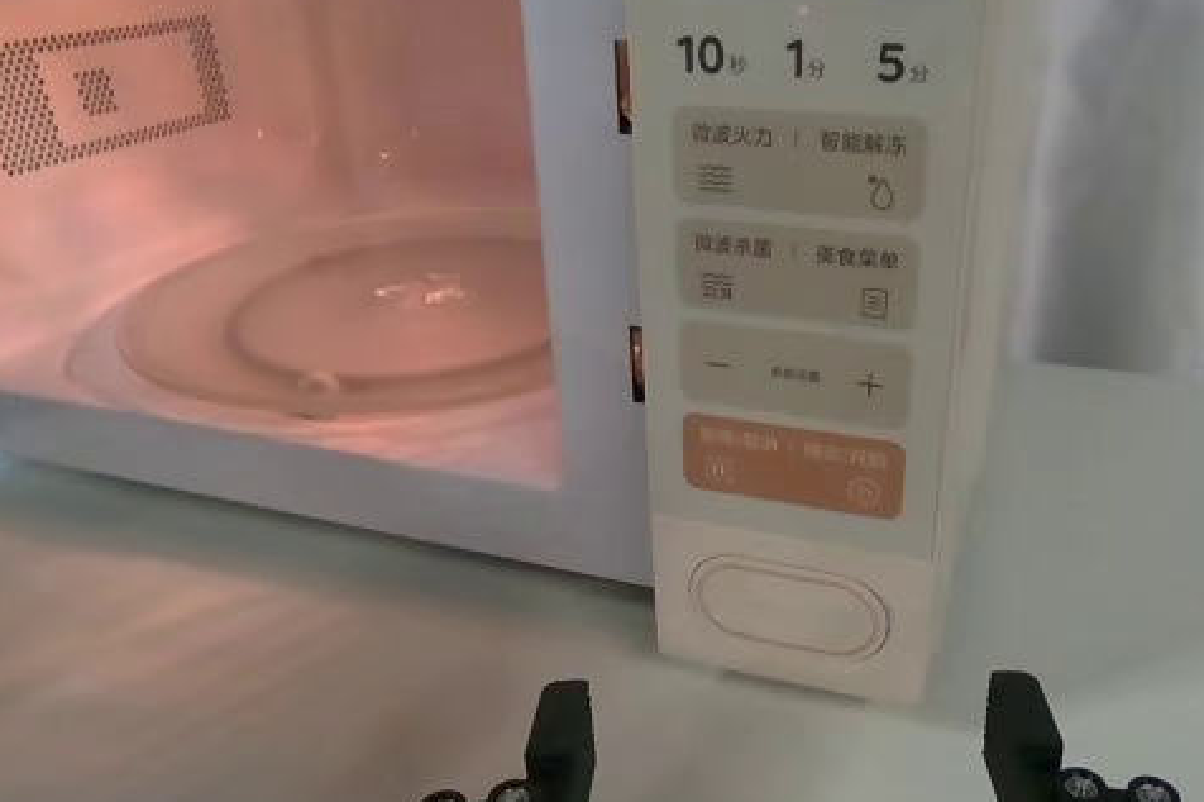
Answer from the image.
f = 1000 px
(1) what length is the button seen at (835, 380)
(1) 5.7 centimeters
(2) 11.8 centimeters
Solution: 1
(2) What depth does the camera see the button seen at (835, 380) at?
(1) 24.2 centimeters
(2) 12.9 centimeters
(3) 6.9 centimeters
Solution: 1
